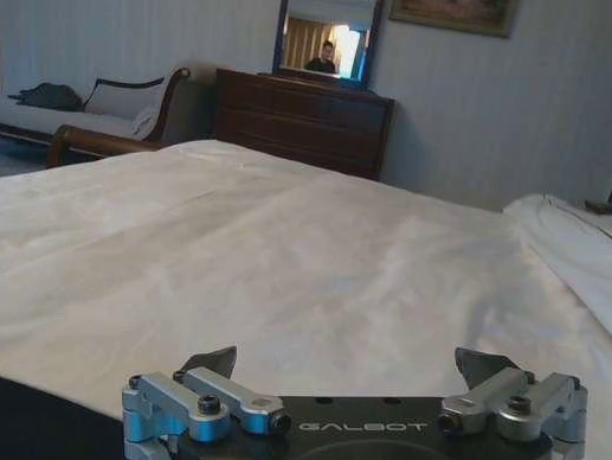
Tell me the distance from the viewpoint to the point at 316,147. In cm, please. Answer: 300.4 cm
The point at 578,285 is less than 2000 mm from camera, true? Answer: yes
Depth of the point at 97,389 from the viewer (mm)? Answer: 385 mm
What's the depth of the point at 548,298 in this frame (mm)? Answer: 769 mm
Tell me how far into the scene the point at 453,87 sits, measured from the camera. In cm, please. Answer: 317.4 cm
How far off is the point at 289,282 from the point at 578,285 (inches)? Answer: 19.4 in
